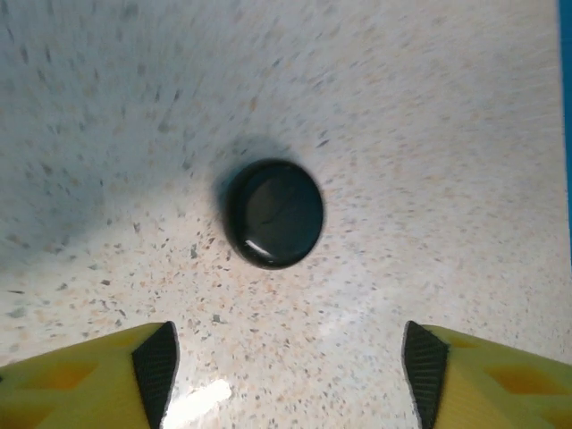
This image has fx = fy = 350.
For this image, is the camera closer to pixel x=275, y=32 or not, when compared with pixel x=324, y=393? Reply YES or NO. YES
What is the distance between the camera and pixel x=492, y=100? 27.2 cm
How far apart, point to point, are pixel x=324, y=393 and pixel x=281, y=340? 4.6 cm
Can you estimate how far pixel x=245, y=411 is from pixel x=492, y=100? 28.0 cm
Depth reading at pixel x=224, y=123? 15.3 cm
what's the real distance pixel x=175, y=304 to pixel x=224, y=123 8.0 cm
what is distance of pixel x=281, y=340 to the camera 17.3 cm
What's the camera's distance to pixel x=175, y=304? 14.4 cm
